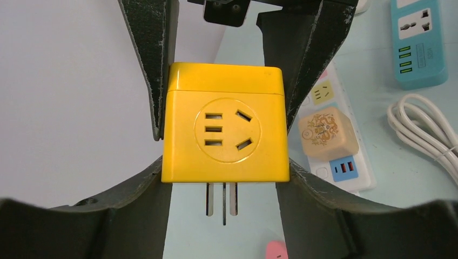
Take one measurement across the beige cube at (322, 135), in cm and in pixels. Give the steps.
Actual size ≈ 7.0 cm
Edges: (301, 141), (352, 127)
Size in the image = sqrt((352 - 301)^2 + (141 - 127)^2) = 53 px
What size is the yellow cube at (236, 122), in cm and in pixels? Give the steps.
Actual size ≈ 5.7 cm
Edges: (165, 122), (285, 122)
Size in the image = 285 - 165 = 120 px
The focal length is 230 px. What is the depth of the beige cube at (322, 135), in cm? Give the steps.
Distance = focal length * actual size / size in the image = 230 * 7.0 / 53 = 30.4 cm
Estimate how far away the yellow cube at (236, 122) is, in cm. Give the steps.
Distance = focal length * actual size / size in the image = 230 * 5.7 / 120 = 10.9 cm
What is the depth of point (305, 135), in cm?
31.1
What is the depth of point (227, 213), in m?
0.501
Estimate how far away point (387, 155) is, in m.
0.315
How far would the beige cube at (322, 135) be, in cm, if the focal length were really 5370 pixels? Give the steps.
Distance = focal length * actual size / size in the image = 5370 * 7.0 / 53 = 709.2 cm
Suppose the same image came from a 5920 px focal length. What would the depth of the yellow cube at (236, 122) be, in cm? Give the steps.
Distance = focal length * actual size / size in the image = 5920 * 5.7 / 120 = 281.2 cm
